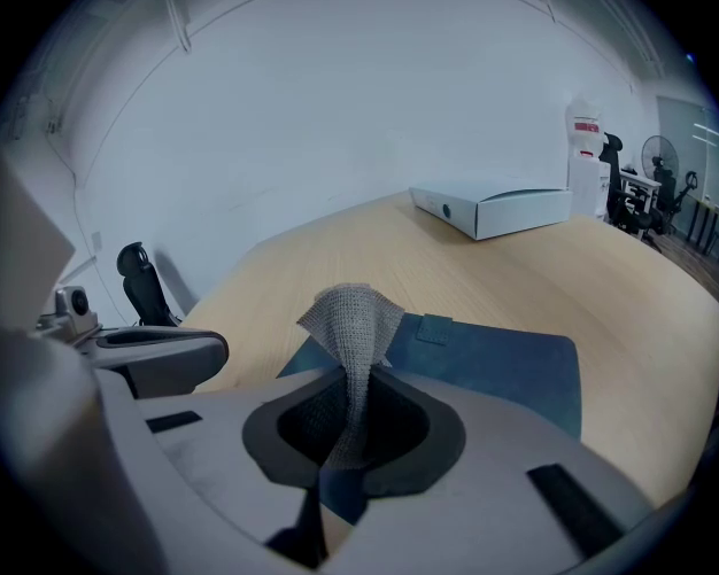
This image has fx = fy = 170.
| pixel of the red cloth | Not in view. |
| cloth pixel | (352, 327) |
